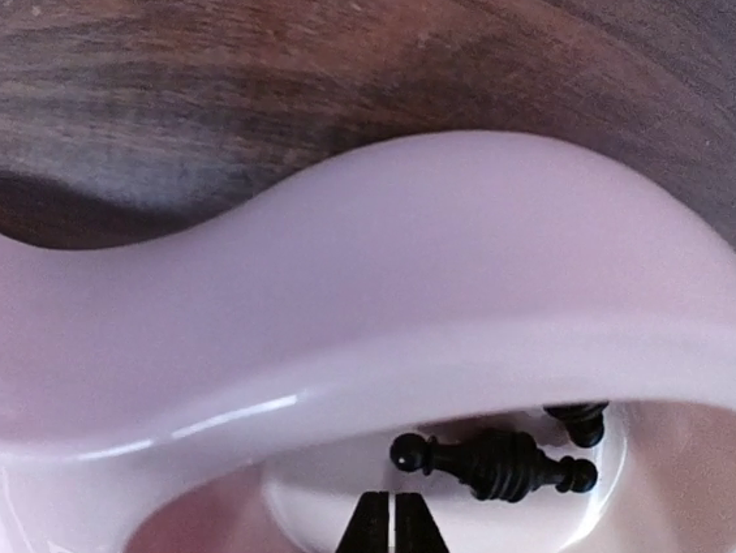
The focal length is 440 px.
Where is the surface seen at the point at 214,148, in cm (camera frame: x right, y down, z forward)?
(-2.9, -2.4, 7.6)

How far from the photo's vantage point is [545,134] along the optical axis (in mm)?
73

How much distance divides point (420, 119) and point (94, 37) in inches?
2.70

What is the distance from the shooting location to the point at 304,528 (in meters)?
0.10

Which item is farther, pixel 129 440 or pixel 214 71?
pixel 214 71

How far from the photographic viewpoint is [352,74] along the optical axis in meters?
0.07

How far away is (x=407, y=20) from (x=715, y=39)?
0.216 ft

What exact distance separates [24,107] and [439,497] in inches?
5.26

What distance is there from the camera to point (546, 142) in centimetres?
6.2

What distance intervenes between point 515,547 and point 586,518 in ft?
0.07

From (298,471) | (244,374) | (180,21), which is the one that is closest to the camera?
(244,374)

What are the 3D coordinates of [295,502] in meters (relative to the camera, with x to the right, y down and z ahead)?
(-0.019, 0.056, 0.100)

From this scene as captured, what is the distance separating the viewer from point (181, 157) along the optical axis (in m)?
0.08

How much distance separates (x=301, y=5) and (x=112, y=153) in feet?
0.15

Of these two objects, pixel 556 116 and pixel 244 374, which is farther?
pixel 556 116

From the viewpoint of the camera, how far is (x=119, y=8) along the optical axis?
0.07 meters

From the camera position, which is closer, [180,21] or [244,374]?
[244,374]

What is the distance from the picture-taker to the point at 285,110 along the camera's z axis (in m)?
0.07

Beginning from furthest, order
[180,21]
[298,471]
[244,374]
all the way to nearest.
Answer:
1. [298,471]
2. [180,21]
3. [244,374]

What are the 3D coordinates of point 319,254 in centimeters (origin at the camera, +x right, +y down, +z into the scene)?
(-0.5, -0.2, 4.5)

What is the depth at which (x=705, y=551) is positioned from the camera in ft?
0.21

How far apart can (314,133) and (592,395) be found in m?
0.06

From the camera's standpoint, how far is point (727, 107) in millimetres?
67
